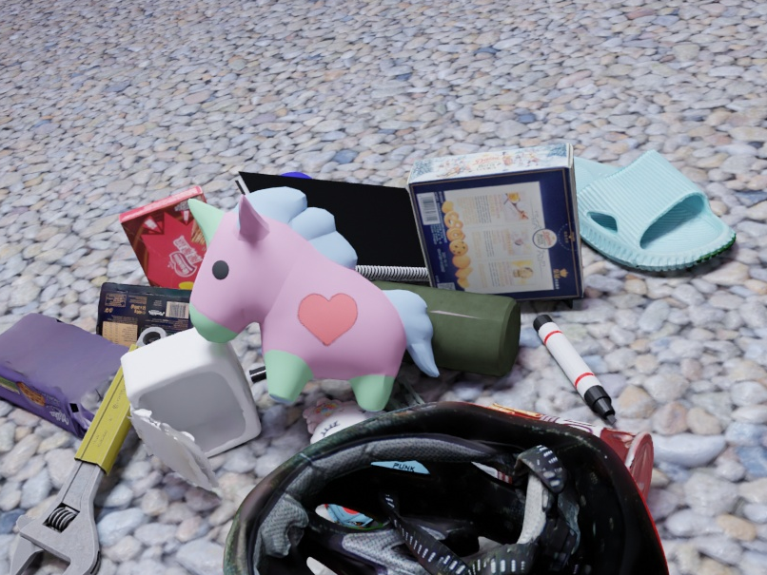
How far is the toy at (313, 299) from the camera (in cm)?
71.9
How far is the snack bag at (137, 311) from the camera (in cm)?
91.1
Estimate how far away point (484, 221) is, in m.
0.79
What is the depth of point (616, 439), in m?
0.61
